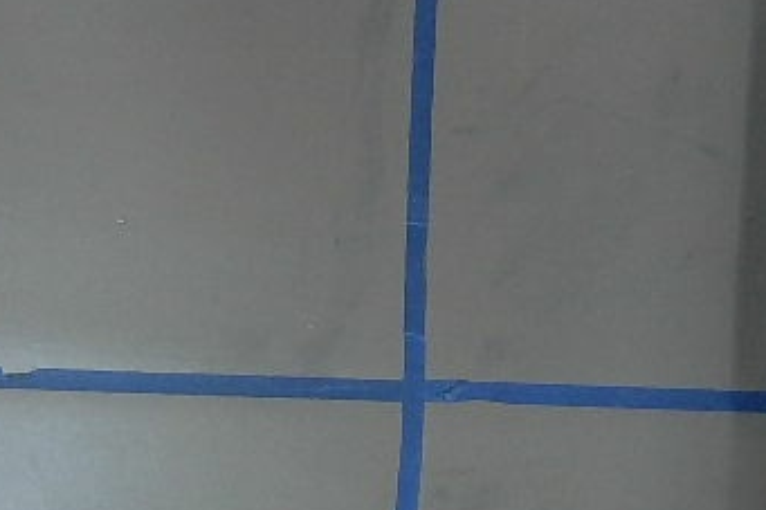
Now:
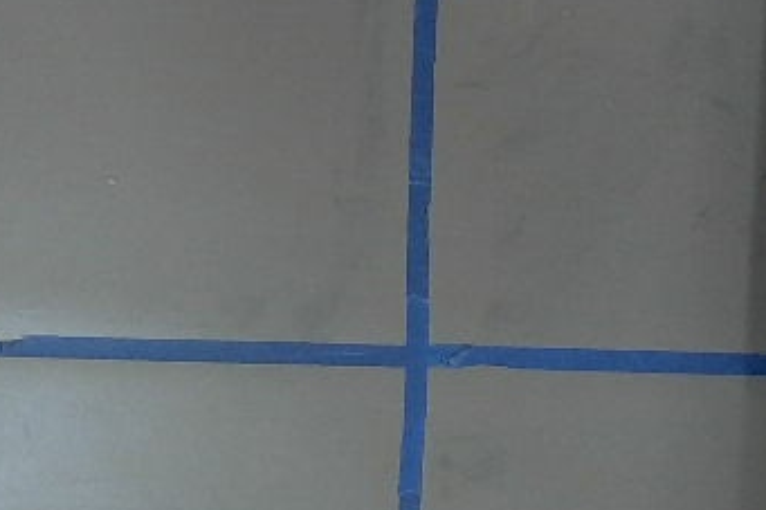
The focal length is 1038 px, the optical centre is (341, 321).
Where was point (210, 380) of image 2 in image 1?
[213, 413]
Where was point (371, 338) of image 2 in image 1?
[370, 373]
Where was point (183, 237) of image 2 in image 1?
[188, 274]
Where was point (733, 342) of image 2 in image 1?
[720, 379]
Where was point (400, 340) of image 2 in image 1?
[398, 375]
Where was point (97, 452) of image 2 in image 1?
[103, 483]
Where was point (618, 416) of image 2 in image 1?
[609, 451]
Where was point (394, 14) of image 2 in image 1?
[393, 62]
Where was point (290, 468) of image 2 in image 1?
[290, 499]
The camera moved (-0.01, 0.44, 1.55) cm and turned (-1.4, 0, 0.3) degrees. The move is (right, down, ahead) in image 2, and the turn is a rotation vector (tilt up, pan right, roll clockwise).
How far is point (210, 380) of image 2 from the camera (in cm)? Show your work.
In image 1: (213, 413)
Lens distortion: small
Without the rotation = (213, 413) rotated by (1.4, 0, -0.3) degrees = (214, 388)
Disparity in y = 388 - 380 = 8 px, too small to triangulate
Depth by eye ≈ 46.8 cm
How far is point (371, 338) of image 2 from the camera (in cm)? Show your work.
In image 1: (370, 373)
Lens distortion: small
Without the rotation = (370, 373) rotated by (1.4, 0, -0.3) degrees = (370, 347)
Disparity in y = 347 - 338 = 9 px, too small to triangulate
Depth by eye ≈ 46.6 cm
